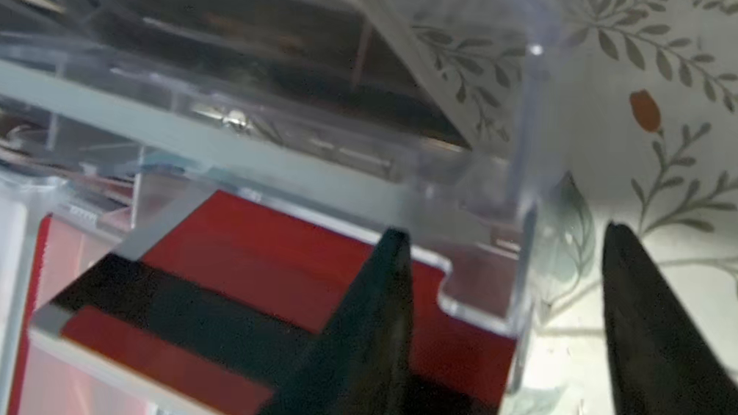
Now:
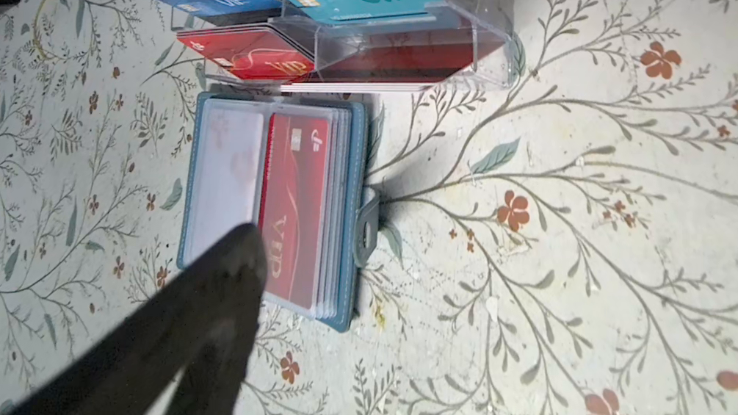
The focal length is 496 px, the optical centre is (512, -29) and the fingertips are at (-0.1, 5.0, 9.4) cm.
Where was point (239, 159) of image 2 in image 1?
out of view
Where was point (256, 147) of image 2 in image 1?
[9, 265]
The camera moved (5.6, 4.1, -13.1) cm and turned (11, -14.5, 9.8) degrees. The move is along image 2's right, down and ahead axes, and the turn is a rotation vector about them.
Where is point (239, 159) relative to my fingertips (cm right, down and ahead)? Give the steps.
Same point in image 1: out of view, so can't triangulate
Depth by eye ≈ 30.0 cm
Right of the camera ≈ -16.5 cm
Down from the camera ≈ 10.7 cm
From the fingertips = (right, down, depth) - fingertips = (-16.5, 10.7, 30.0) - (-0.1, 5.0, 9.4) = (-16.4, 5.7, 20.6) cm
Would closing now pinch that exact spot? no
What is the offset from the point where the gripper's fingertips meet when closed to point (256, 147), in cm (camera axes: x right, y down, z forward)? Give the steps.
Same point in image 1: (9, 265)
Lens distortion: small
Corrected for the turn = (9, 265) rotated by (-11, 14.5, -9.8) degrees = (223, 408)
Disparity in y = 408 - 147 = 261 px
Pixels from centre = 408 - (-29) = 437 px
Depth = (focal length * move down - pixels from centre * move ahead) / disparity = (496 * 4.1 - 437 * (-13.1)) / 261 = (2033.6 - (-5724.7)) / 261 = 7758.3 / 261 = 29.7 cm
Right of the camera ≈ -15.3 cm
Down from the camera ≈ 9.9 cm
From the fingertips = (right, down, depth) - fingertips = (-15.3, 9.9, 29.7) - (-0.1, 5.0, 9.4) = (-15.2, 4.9, 20.3) cm
Would closing now pinch that exact spot? no
